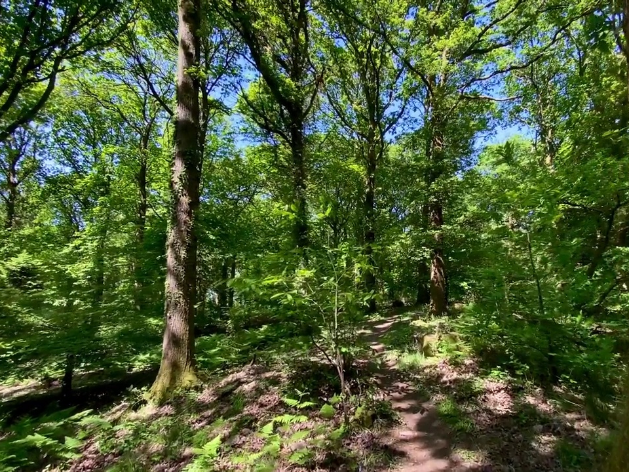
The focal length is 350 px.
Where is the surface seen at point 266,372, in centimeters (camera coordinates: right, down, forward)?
(-74, 220, 575)

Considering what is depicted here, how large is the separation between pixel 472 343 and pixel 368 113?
10.8m

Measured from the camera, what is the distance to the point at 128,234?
15.6 m

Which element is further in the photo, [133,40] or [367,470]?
[133,40]

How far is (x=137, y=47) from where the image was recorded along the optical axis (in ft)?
48.1

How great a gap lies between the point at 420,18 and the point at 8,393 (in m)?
13.3

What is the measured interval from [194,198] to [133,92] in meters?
14.1

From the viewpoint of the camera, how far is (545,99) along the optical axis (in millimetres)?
12676

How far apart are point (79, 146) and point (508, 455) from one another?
22709 millimetres

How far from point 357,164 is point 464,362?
935 centimetres

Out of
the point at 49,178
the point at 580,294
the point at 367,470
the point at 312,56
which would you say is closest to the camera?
the point at 367,470

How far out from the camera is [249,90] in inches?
581

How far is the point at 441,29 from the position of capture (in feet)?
30.3

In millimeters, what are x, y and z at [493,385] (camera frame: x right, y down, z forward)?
(2442, 2038, 4516)

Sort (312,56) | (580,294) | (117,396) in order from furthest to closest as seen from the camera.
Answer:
(312,56) → (117,396) → (580,294)

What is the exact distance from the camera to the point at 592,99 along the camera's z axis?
23.8 feet

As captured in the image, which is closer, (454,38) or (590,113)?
(590,113)

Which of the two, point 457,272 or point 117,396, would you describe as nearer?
point 117,396

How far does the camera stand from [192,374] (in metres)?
5.75

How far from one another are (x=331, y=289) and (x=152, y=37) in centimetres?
1432

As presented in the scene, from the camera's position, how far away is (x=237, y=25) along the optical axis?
10.5 meters

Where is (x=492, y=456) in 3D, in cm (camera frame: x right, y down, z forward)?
(174, 214, 323)

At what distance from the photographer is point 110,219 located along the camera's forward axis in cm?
1583
